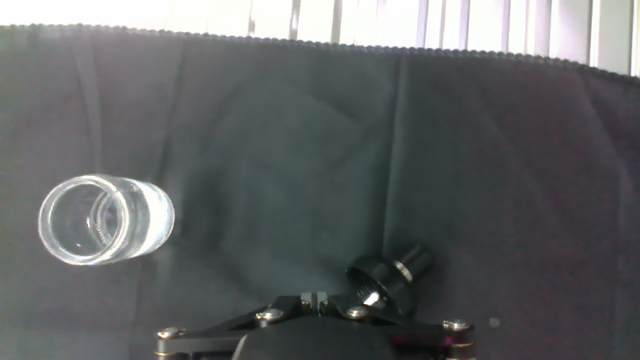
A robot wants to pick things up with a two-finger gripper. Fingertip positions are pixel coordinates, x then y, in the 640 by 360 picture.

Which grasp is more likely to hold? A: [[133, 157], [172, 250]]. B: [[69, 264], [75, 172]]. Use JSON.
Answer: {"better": "B", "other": "slips"}

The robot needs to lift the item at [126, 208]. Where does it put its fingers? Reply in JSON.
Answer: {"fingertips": [[102, 275], [106, 162]]}

